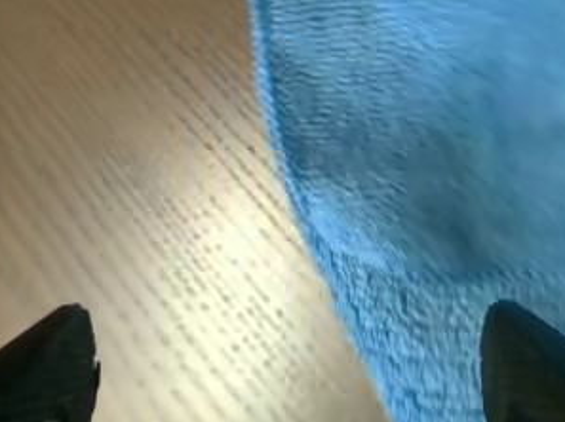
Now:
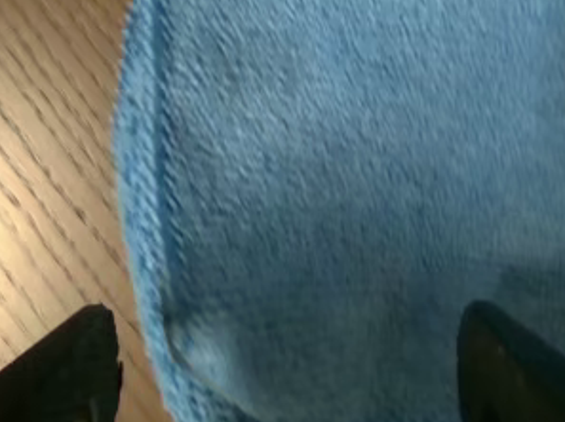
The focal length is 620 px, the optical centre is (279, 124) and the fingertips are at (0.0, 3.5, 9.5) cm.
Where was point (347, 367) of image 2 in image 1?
[439, 224]
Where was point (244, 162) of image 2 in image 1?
[337, 79]
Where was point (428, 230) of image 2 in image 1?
[497, 110]
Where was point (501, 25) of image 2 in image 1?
out of view
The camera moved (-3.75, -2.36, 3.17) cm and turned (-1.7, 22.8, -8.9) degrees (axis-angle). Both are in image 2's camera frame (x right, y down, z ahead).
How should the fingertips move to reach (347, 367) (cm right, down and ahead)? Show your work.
Match in image 1: (439, 224)
Lens distortion: small
Without the rotation = (439, 224) rotated by (1.7, -22.8, 8.9) degrees = (173, 207)
Shift in x = 173 - 347 = -174 px
Pixels from centre = 173 - 279 = -106 px
Depth = (focal length * move right - pixels from centre * move ahead) / shift = (620 * (-3.75) - (-106) * 3.17) / (-174) = (-2325 - (-336.02)) / (-174) = -1988.98 / (-174) = 11.4 cm
Right of the camera = (x - centre x) * depth / focal length = (347 - 279) * 11.4 / 620 = 1.3 cm
Down from the camera = (y - centre y) * depth / focal length = (367 - 124) * 11.4 / 620 = 4.5 cm
Offset = (right, down, depth) - fingertips = (1.3, 4.5, 11.4) - (0.0, 3.5, 9.5) = (1.3, 1.0, 1.9) cm
Between the fingers? maybe
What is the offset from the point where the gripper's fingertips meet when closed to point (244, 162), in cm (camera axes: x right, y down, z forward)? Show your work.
Match in image 1: (337, 79)
Lens distortion: small
Without the rotation = (337, 79) rotated by (1.7, -22.8, 8.9) degrees = (93, 48)
Shift in x = 93 - 244 = -151 px
Pixels from centre = 93 - 279 = -186 px
Depth = (focal length * move right - pixels from centre * move ahead) / shift = (620 * (-3.75) - (-186) * 3.17) / (-151) = (-2325 - (-589.62)) / (-151) = -1735.38 / (-151) = 11.5 cm
Right of the camera = (x - centre x) * depth / focal length = (244 - 279) * 11.5 / 620 = -0.6 cm
Down from the camera = (y - centre y) * depth / focal length = (162 - 124) * 11.5 / 620 = 0.7 cm
Offset = (right, down, depth) - fingertips = (-0.6, 0.7, 11.5) - (0.0, 3.5, 9.5) = (-0.6, -2.8, 2.0) cm
Between the fingers? no
